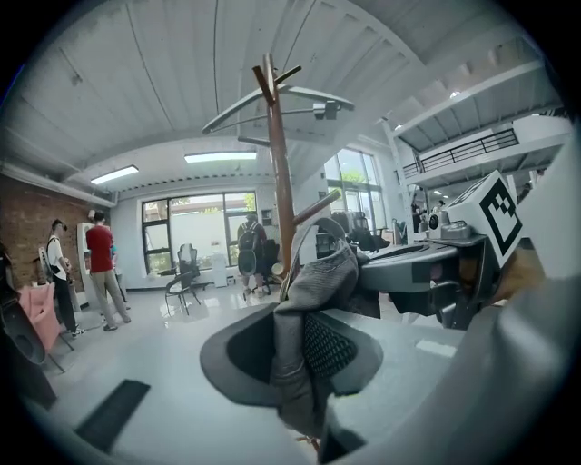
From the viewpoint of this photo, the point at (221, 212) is 3.52 metres away.
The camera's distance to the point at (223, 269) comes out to 3.14 metres.
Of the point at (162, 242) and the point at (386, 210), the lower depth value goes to the point at (162, 242).
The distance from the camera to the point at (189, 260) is 2.83 metres.
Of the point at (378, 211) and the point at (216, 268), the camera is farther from the point at (378, 211).
